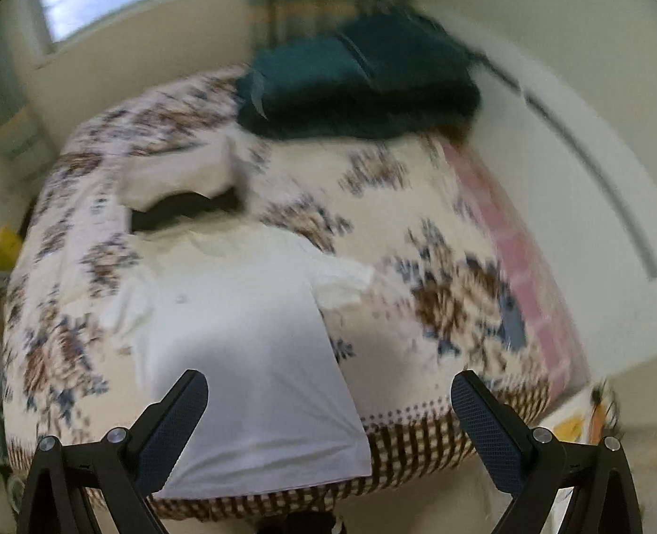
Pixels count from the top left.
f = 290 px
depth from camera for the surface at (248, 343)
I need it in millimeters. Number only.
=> 536
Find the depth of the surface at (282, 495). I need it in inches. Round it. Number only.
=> 16
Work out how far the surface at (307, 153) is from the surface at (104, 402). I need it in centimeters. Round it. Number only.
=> 83
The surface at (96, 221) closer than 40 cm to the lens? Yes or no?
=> no
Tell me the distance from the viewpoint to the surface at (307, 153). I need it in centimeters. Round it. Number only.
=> 80
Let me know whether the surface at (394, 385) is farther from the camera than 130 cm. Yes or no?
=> no
